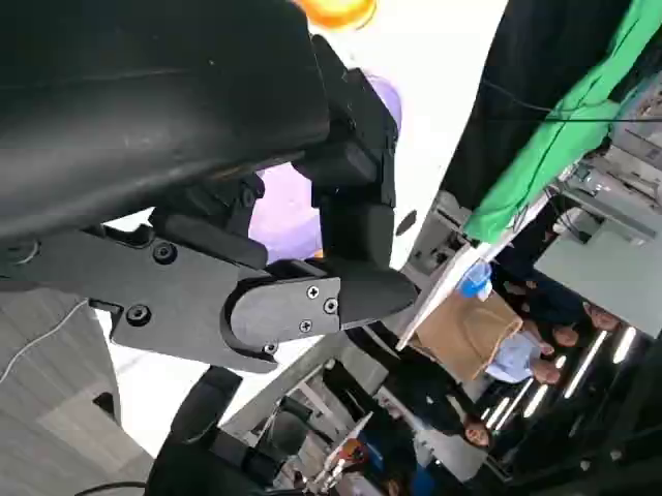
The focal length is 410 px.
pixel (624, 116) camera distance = 46.4 in
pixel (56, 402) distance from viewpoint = 53.9 in
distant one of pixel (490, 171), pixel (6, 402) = pixel (6, 402)
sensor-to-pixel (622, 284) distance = 44.9 in
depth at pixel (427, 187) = 26.4 in
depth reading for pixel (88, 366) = 54.2 in
